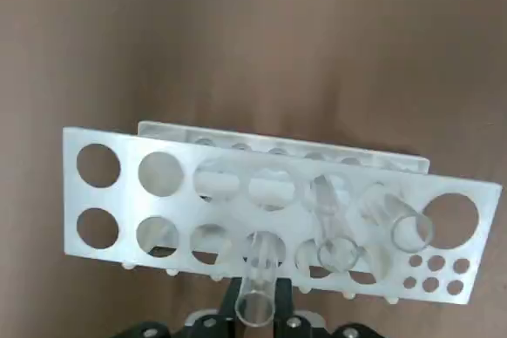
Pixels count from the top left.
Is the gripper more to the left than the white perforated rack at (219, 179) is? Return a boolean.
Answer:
False
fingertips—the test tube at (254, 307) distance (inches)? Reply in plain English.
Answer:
The test tube at (254, 307) sits 1.0in from the gripper's fingertips.
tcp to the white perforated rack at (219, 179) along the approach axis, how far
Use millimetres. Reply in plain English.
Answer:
Counting only the direction the gripper points, the white perforated rack at (219, 179) is ahead of the jaw tips by 28mm.
